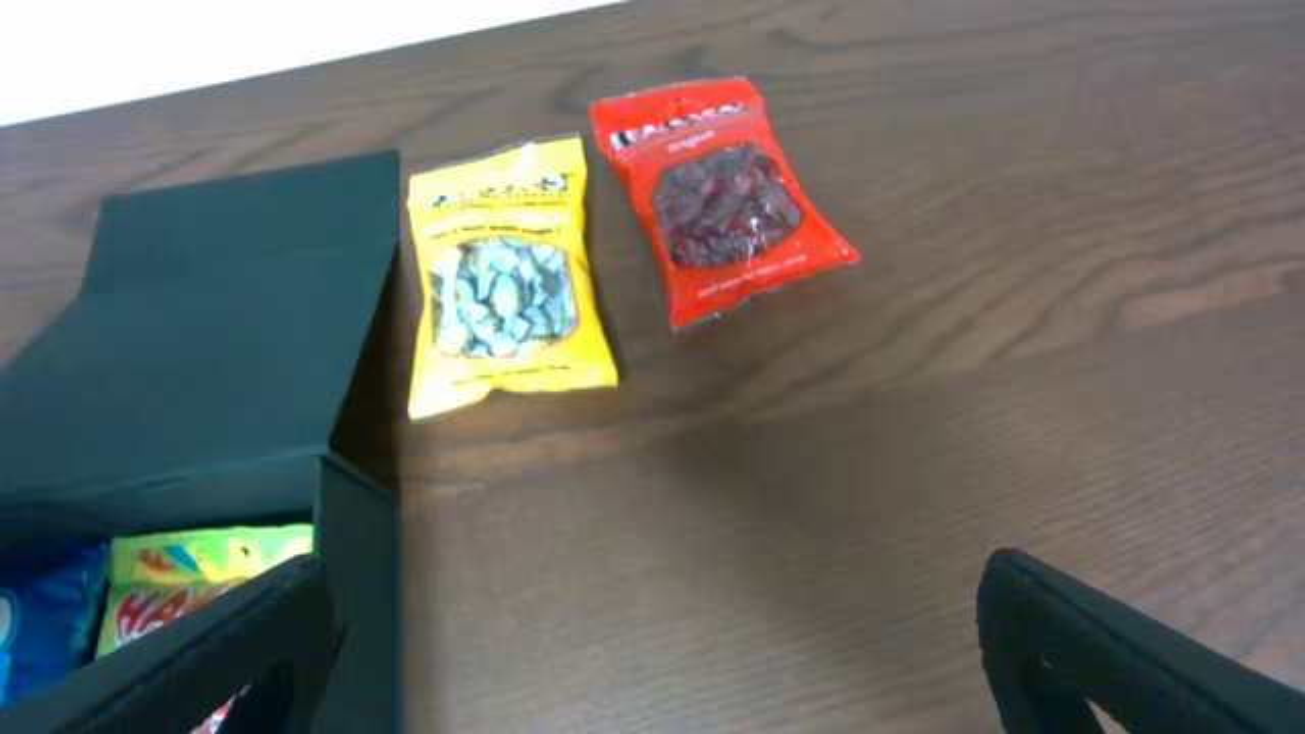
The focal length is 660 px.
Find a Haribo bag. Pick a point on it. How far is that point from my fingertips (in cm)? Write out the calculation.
Where the fingertips would meet: pixel (644, 606), depth ≈ 9.5 cm
Haribo bag: pixel (745, 237), depth ≈ 37.1 cm
Forward = object depth − fingertip depth = 37.1 − 9.5 = 27.6 cm
Right of the fingertips ≈ 5.6 cm
Down from the fingertips ≈ -10.5 cm
Distance = √(forward² + right² + down²) = √(27.6² + 5.6² + (-10.5)²) = 30.1 cm
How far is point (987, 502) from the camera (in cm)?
33.3
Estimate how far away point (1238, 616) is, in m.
0.306
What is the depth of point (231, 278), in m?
0.403
